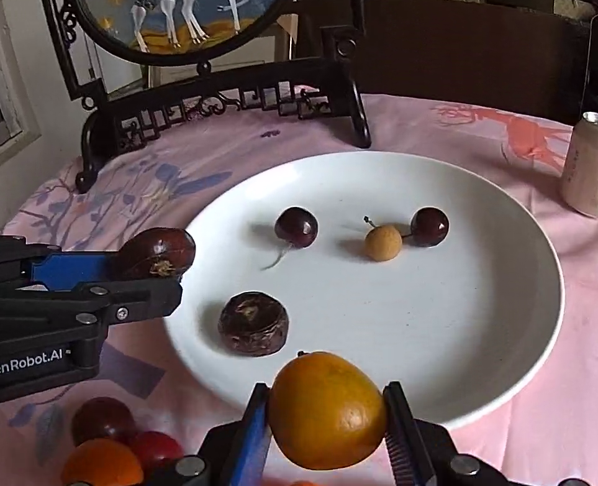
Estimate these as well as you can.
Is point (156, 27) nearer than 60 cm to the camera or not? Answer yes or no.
Yes.

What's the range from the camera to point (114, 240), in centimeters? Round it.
35 cm.

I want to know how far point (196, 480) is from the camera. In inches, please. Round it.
3 in.

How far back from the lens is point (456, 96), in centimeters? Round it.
98 cm.

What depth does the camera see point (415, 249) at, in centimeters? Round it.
27 cm.

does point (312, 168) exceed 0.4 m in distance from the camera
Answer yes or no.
No.

